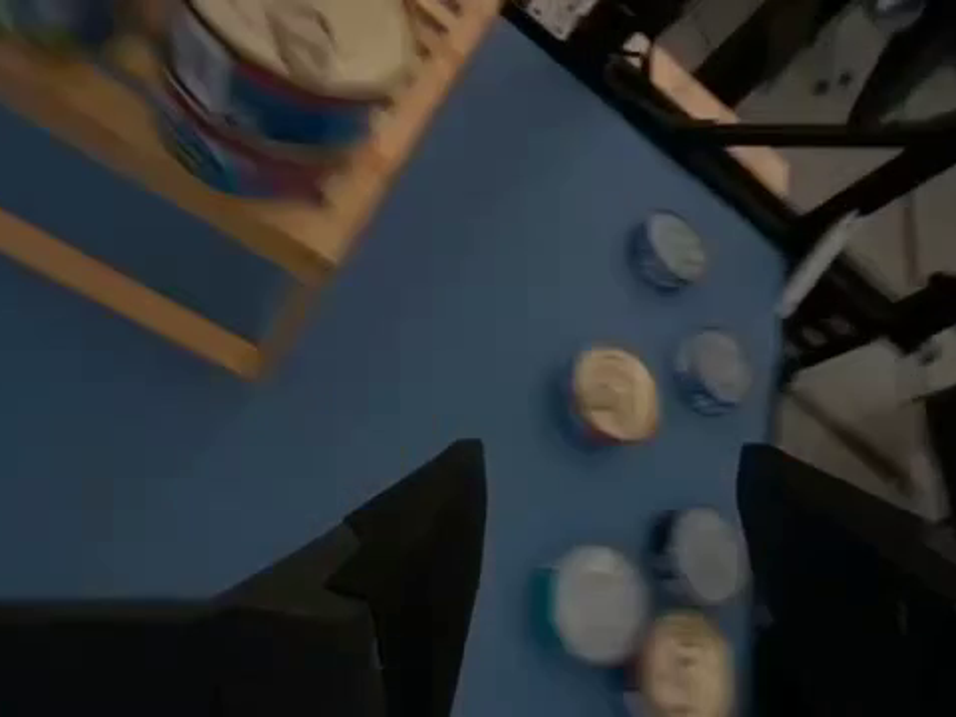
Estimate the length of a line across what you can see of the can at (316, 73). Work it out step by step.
Actual size ≈ 8.2 cm
Endpoints: (174, 73), (407, 73)
Apparent size = 407 - 174 = 233 px
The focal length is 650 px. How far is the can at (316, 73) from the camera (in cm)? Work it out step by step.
Depth = focal length × actual size / apparent size = 650 × 8.2 / 233 = 22.9 cm
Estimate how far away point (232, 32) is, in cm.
20.5
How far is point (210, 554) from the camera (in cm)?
36.8
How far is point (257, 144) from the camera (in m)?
0.242
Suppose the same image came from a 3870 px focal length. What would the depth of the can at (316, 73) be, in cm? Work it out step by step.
Depth = focal length × actual size / apparent size = 3870 × 8.2 / 233 = 136.2 cm
